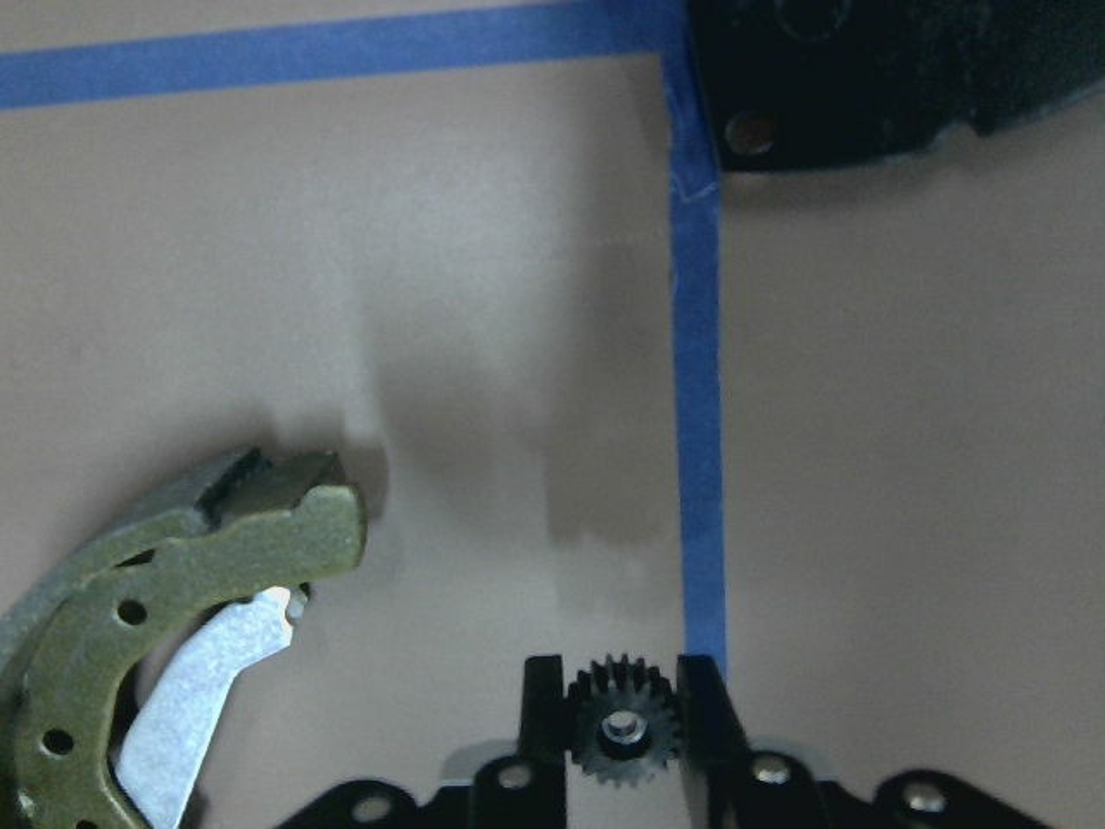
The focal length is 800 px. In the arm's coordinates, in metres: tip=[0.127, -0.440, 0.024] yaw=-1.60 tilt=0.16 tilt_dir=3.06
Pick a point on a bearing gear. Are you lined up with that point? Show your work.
Bearing gear: pixel (618, 700)
Going straight down, the gripper lands at: (619, 704)
Offset right in the image ≈ 0.000 m
Offset up in the image ≈ 0.008 m
Image right, in the arm's axes = (cos(yaw), sin(yaw)) = (cos(-1.60), sin(-1.60)) = (-0.029, -1.000)
Image up, in the arm's axes = (-sin(yaw), cos(yaw)) = (1.000, -0.029)
Move = offset right × image right + offset up × image up = 0.000 × (-0.029, -1.000) + 0.008 × (1.000, -0.029) = (0.008, 0.000) m
Goal = tip + move = (0.127, -0.440) + (0.008, 0.000) = (0.135, -0.440) m
Distance to move = √(0.008² + 0.000²) = 0.008 m
Lined up (within 0.02 m)? 0.008 < 0.02, so yes
